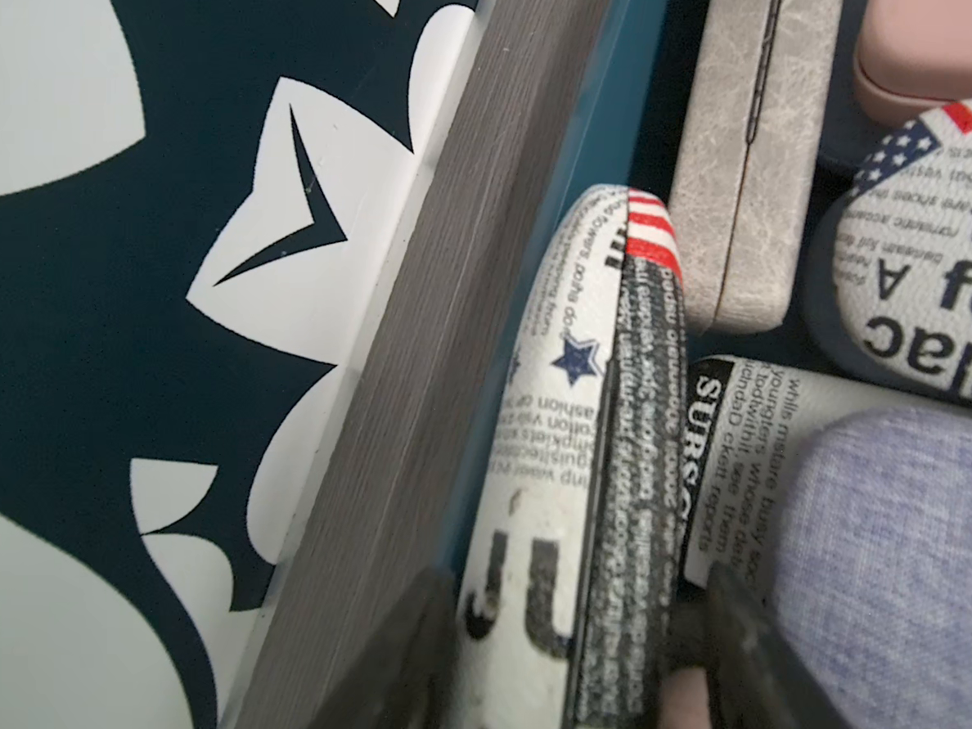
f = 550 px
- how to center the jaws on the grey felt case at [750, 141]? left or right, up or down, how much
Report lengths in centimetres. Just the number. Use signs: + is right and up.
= (4.5, 5.7)
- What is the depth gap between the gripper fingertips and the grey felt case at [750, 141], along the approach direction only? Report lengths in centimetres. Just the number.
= 7.3
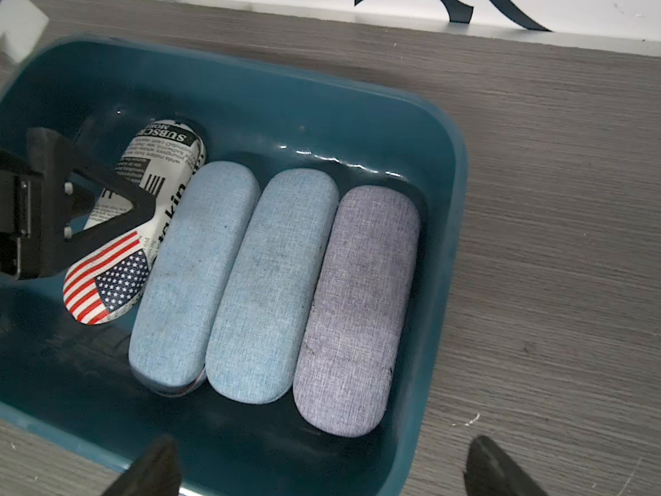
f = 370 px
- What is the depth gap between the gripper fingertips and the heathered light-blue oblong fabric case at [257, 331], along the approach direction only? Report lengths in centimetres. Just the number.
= 12.1
